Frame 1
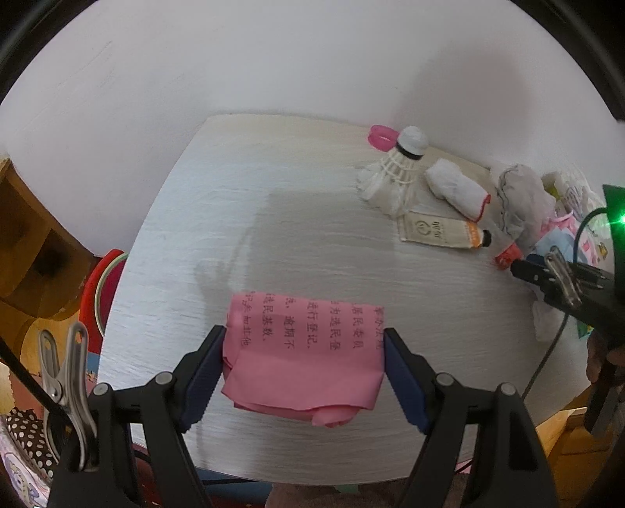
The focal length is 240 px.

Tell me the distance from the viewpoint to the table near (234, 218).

0.20 meters

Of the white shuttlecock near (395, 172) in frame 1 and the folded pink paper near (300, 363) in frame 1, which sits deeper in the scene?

the white shuttlecock

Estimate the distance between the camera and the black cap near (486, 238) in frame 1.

0.21 meters

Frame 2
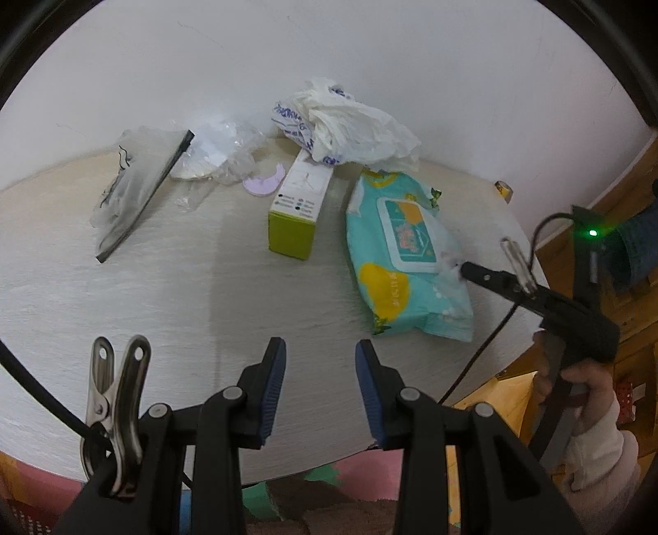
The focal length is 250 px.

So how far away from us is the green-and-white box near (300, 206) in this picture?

0.19 meters

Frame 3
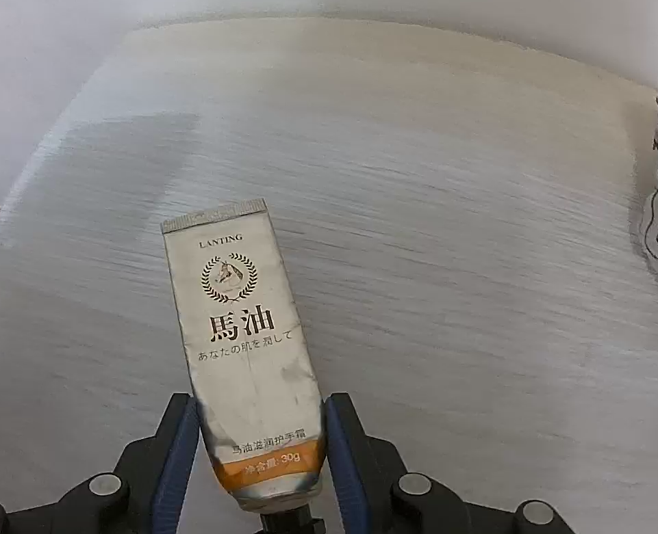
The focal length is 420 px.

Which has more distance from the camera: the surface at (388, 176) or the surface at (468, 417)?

the surface at (388, 176)

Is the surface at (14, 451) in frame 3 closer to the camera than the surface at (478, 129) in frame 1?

yes

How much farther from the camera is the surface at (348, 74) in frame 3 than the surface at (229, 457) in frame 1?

0.13 meters

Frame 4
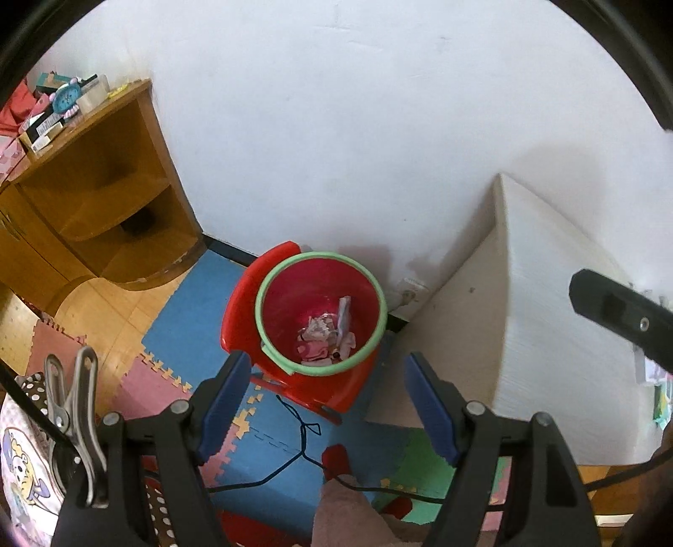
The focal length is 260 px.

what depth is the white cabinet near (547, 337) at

0.20 meters

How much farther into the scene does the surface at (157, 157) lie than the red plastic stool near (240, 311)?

0.18 meters

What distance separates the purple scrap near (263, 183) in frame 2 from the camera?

0.25 meters

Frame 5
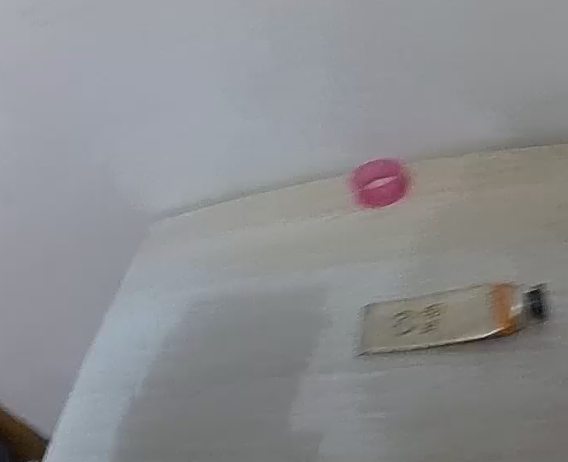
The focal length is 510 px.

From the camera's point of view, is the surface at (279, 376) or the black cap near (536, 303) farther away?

the surface at (279, 376)

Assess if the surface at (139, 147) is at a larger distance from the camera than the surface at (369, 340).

yes

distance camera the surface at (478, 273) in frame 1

0.20 meters

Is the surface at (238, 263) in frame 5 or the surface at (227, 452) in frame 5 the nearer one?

the surface at (227, 452) in frame 5

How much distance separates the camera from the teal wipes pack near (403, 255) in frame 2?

0.22 meters

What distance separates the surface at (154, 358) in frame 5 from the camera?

0.35 meters

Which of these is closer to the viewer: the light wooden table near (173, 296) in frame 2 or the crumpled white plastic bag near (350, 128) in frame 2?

the light wooden table

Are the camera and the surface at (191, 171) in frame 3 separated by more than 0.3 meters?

no

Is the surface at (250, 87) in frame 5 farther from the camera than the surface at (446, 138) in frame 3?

yes

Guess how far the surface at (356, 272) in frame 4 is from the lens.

0.54 meters

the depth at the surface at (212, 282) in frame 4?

0.97 meters

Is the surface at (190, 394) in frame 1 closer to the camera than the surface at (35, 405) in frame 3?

yes

